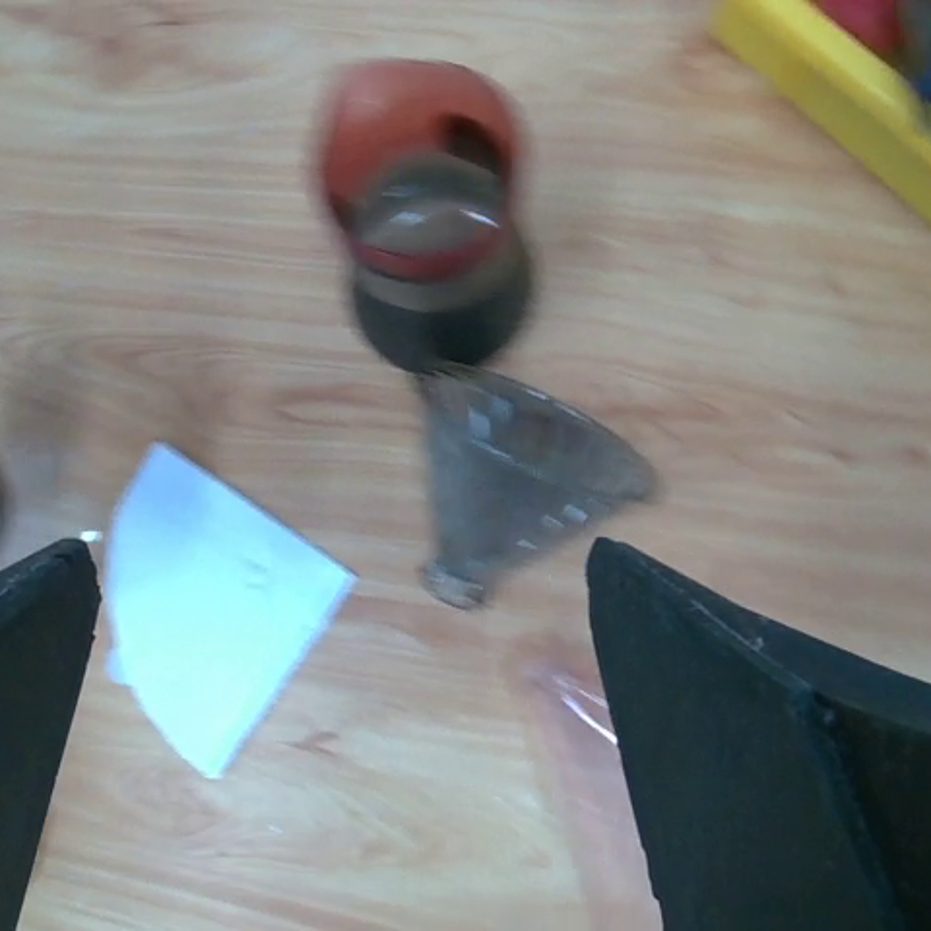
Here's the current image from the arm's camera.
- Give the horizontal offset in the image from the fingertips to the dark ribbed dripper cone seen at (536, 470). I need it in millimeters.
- right by 78 mm
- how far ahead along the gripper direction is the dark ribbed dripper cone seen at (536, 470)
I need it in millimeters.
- about 114 mm
